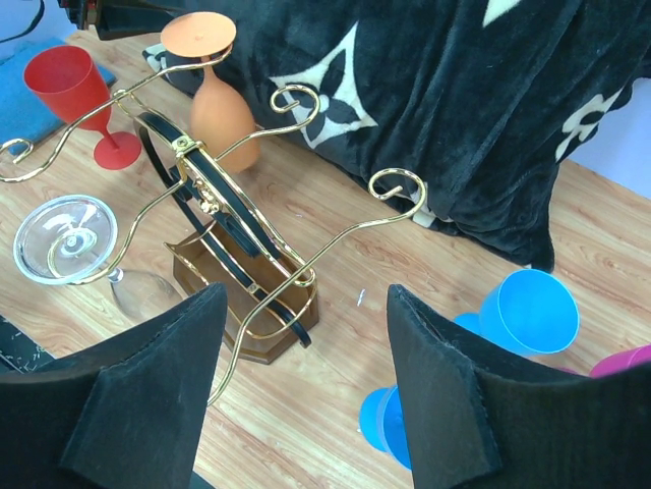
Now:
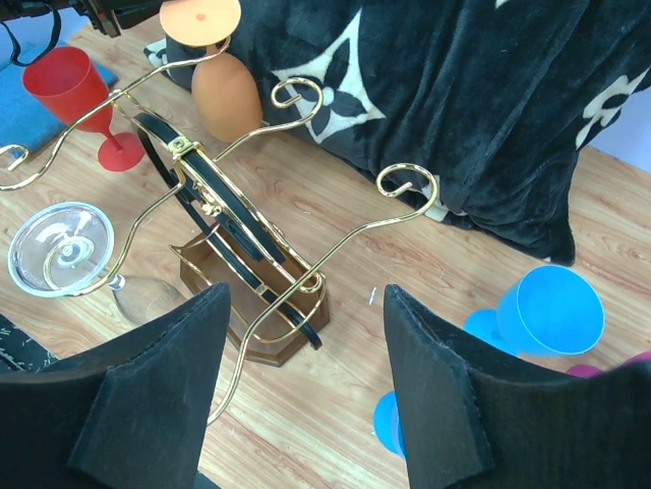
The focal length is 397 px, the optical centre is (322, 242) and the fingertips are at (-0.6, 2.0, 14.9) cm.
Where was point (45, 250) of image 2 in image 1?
[49, 239]
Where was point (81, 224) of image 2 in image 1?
[86, 216]
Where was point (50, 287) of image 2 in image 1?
[53, 275]
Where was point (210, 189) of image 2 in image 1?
[211, 187]
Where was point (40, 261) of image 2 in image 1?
[44, 250]
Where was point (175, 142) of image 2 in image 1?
[179, 140]
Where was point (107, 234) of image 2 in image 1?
[110, 227]
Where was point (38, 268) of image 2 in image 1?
[42, 256]
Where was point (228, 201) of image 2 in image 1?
[228, 198]
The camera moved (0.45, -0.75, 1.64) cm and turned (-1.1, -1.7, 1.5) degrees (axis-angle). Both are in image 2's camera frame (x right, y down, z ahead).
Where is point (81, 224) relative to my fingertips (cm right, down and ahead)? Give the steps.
Match in image 1: (86, 216)
Lens distortion: small
Without the rotation = (86, 216) rotated by (1.1, 1.7, -1.5) degrees = (101, 215)
Parallax in x = 101 - 81 = 20 px
Pixels from centre = 101 - 322 = -221 px
Depth = (focal length * move right - pixels from centre * move ahead) / parallax = (397 * 0.45 - (-221) * 1.64) / 20 = (178.65 - (-362.44)) / 20 = 541.09 / 20 = 27.1 cm
Right of the camera ~ -16.6 cm
Down from the camera ~ -1.2 cm
From the fingertips = (right, down, depth) - fingertips = (-16.6, -1.2, 27.1) - (-0.6, 2.0, 14.9) = (-16.0, -3.2, 12.2) cm
Is that point where the fingertips would close? no
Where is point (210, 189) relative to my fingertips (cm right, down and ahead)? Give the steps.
Match in image 1: (211, 187)
Lens distortion: small
Without the rotation = (211, 187) rotated by (1.1, 1.7, -1.5) degrees = (222, 182)
Parallax in x = 222 - 210 = 12 px
Pixels from centre = 222 - 322 = -100 px
Depth = (focal length * move right - pixels from centre * move ahead) / parallax = (397 * 0.45 - (-100) * 1.64) / 12 = (178.65 - (-164)) / 12 = 342.65 / 12 = 28.6 cm
Right of the camera = (x - centre x) * depth / focal length = (210 - 322) * 28.6 / 397 = -8.1 cm
Down from the camera = (y - centre y) * depth / focal length = (189 - 242) * 28.6 / 397 = -3.8 cm
From the fingertips = (right, down, depth) - fingertips = (-8.1, -3.8, 28.6) - (-0.6, 2.0, 14.9) = (-7.5, -5.8, 13.7) cm
Is that point where the fingertips would close? no
